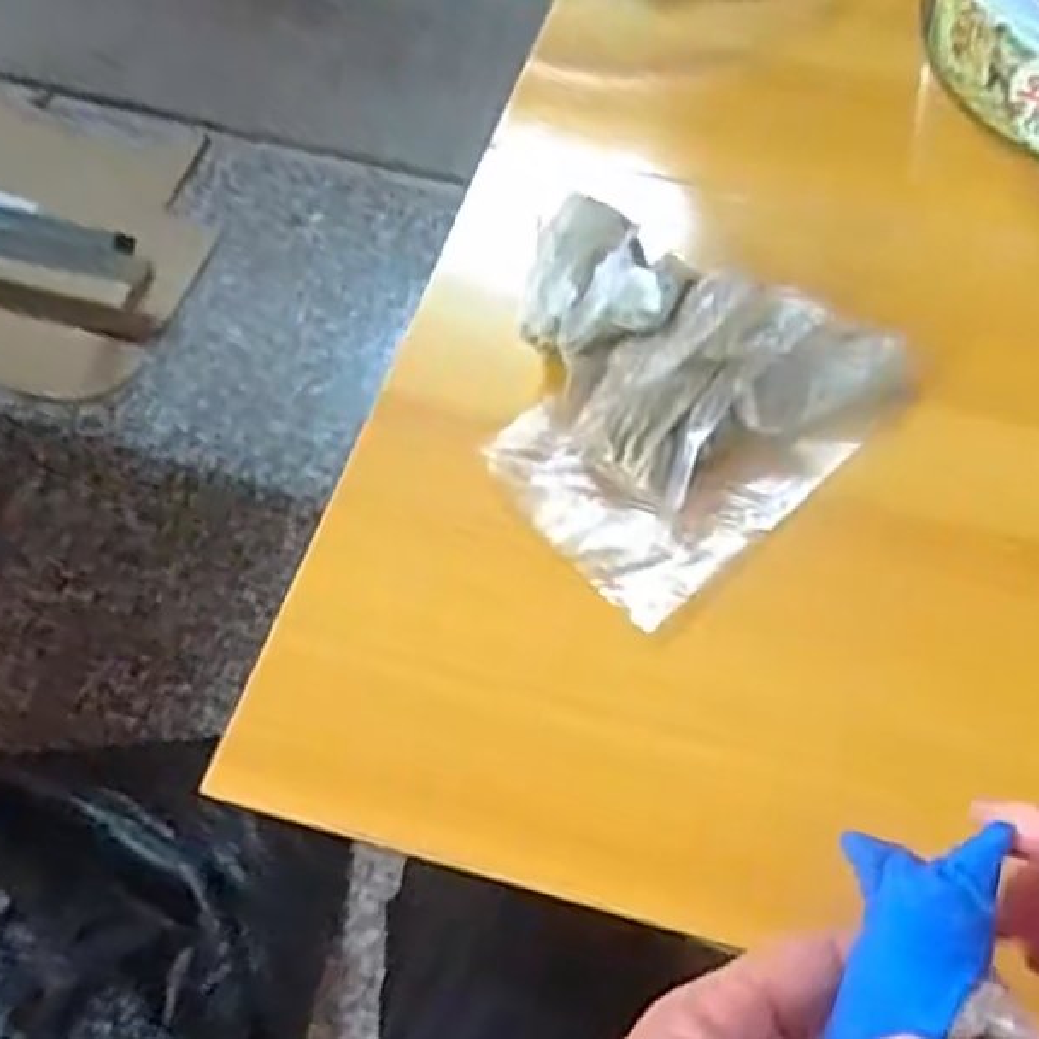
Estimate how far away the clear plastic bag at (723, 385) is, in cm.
43.2
